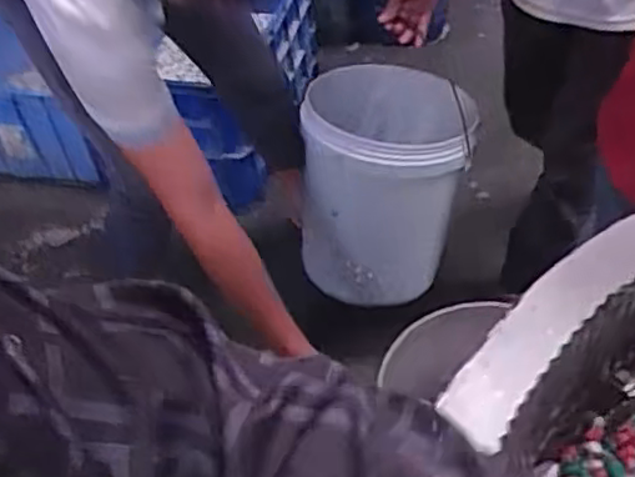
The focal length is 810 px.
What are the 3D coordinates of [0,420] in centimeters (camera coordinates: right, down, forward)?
(-9.2, 5.3, 23.9)

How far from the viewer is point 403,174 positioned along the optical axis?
1299mm

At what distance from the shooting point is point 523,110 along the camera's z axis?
1.396 metres

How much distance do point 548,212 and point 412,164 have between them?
28.4 cm

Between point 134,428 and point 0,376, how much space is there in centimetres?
4.7

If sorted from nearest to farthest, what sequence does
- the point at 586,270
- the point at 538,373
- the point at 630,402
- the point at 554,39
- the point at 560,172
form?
the point at 538,373
the point at 586,270
the point at 630,402
the point at 554,39
the point at 560,172

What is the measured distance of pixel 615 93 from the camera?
0.874 m

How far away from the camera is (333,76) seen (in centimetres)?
149.0

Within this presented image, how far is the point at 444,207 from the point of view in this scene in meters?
1.325

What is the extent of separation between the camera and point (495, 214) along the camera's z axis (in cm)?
190.0

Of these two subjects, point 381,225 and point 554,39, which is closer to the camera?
point 554,39

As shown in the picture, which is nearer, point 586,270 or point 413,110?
point 586,270

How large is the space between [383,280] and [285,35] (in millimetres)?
853

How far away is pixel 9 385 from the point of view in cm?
24.4

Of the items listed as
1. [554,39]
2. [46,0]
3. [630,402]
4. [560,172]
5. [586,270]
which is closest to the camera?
[586,270]

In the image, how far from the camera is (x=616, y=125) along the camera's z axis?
90.2cm

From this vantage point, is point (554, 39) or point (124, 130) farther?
point (554, 39)

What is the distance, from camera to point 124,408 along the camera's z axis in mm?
267

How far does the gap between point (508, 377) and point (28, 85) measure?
179.8 centimetres

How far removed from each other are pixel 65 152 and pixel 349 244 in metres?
0.987

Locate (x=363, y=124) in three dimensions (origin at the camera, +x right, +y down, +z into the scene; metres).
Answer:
(0.087, -0.214, 1.508)

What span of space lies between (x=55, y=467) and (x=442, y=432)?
0.134m

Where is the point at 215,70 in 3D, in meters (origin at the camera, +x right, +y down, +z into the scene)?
(-0.183, -0.302, 1.458)
